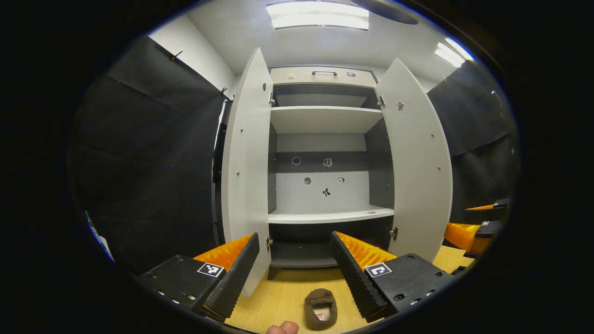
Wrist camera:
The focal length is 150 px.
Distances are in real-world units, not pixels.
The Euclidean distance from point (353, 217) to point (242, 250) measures 433 mm.
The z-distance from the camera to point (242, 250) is 106 mm.
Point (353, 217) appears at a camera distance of 449 mm.
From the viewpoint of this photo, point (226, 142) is 252 mm away.
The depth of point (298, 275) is 469 mm.
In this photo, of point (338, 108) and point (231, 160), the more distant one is point (338, 108).
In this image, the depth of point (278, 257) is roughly 499 mm.
